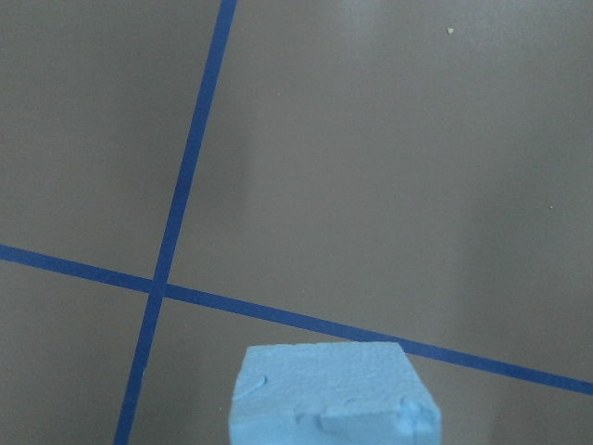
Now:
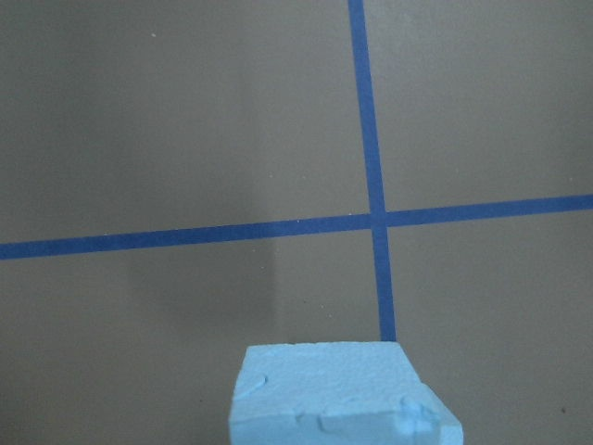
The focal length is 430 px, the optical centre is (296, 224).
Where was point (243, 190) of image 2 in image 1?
[565, 351]
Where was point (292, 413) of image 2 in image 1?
moved
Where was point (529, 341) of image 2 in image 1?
out of view
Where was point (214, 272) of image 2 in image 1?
[521, 404]
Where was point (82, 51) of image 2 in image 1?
[492, 206]
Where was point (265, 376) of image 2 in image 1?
moved
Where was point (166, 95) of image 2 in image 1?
[539, 261]
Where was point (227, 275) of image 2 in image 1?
[529, 410]
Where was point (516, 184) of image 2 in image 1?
out of view
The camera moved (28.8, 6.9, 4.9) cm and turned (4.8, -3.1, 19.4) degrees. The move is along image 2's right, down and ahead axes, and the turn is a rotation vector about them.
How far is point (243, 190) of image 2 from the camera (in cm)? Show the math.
Same point in image 1: (565, 351)
Lens distortion: small
Corrected for the turn = (565, 351) rotated by (-4.8, 3.1, -19.4) degrees = (639, 289)
Disparity in x = 639 - 243 = 396 px
Pixels from centre = 639 - 296 = 343 px
Depth = (focal length · move right - pixels from centre · move ahead) / disparity = (430 · 28.8 - 343 · 4.9) / 396 = (12384 - 1680.7) / 396 = 10703.3 / 396 = 27.0 cm
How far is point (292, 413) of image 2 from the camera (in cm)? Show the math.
Same point in image 1: it moved, so can't triangulate
Estimated depth ≈ 13.3 cm
